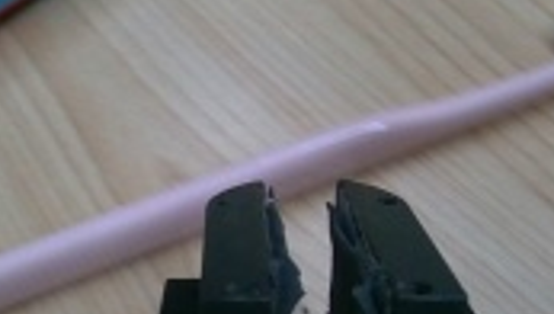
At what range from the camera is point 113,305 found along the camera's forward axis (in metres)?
0.137

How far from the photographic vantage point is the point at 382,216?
9.0 centimetres

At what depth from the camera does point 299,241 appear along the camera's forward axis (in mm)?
138

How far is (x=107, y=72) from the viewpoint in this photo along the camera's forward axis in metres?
0.169

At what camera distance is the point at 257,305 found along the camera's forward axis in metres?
0.072

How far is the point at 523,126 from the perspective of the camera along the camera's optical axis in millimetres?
152

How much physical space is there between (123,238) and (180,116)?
33mm

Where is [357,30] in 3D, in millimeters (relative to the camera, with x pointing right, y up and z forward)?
(19, 30, 169)

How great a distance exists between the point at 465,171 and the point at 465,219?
0.011m

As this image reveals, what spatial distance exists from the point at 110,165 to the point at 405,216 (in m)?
0.085

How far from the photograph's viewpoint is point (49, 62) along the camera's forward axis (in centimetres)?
17.2

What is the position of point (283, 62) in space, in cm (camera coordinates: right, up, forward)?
(0.1, 2.2, 16.6)

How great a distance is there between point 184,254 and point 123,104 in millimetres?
42

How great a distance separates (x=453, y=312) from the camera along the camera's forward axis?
2.83 inches

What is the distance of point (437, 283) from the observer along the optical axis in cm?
7.5

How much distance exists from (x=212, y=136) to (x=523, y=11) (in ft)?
0.257

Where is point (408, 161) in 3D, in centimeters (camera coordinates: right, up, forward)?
(2.8, -0.1, 15.0)
